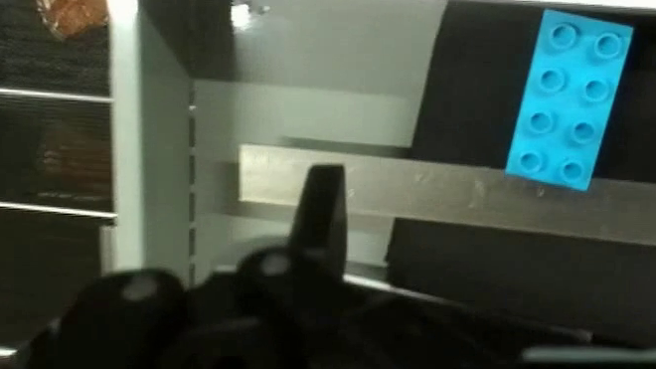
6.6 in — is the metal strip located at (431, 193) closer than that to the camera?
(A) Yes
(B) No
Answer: B
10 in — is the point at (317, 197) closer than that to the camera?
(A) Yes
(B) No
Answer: A
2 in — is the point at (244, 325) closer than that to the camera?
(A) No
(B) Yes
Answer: A
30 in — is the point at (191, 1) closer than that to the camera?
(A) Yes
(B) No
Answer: A
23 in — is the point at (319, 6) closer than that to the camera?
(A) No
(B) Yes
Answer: B
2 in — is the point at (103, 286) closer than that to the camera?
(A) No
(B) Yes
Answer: A
